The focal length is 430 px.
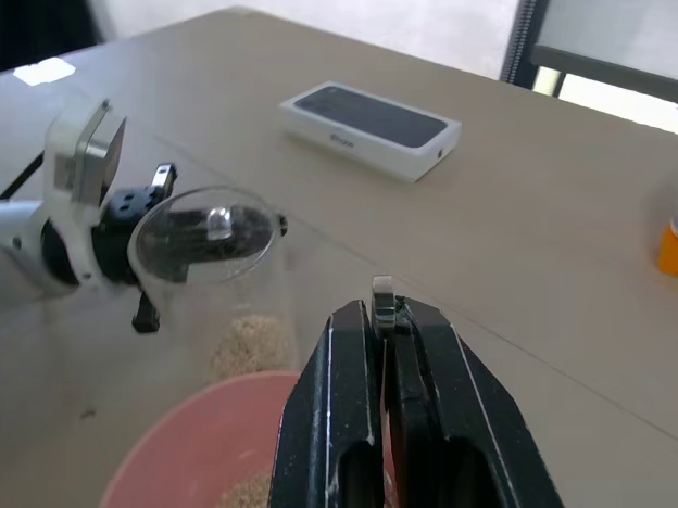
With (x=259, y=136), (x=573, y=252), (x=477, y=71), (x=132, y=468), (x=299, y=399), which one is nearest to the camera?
(x=299, y=399)

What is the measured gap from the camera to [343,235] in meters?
0.375

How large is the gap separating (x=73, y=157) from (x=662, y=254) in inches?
16.84

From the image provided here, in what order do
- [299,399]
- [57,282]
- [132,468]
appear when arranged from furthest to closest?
[57,282] → [132,468] → [299,399]

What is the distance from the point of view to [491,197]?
16.33 inches

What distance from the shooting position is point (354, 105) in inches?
18.36

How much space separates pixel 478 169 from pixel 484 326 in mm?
198

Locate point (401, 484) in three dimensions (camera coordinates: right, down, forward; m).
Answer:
(0.010, 0.036, 0.066)

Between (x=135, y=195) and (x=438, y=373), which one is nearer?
(x=438, y=373)

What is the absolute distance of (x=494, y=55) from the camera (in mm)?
781

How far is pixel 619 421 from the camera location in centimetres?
26.2

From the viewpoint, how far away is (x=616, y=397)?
27.3cm

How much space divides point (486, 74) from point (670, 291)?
59.8 centimetres

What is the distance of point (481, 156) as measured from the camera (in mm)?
461

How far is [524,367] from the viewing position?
287 mm

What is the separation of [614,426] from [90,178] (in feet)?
1.100

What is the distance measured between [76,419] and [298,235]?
0.207 metres

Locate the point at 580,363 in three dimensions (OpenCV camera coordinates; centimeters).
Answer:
(16.4, 7.4, 29.1)

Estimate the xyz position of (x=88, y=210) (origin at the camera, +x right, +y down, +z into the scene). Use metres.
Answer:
(-0.142, -0.025, 0.240)

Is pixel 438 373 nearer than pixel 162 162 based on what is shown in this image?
Yes

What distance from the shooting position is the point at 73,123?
0.689 ft

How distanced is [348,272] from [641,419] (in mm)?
215
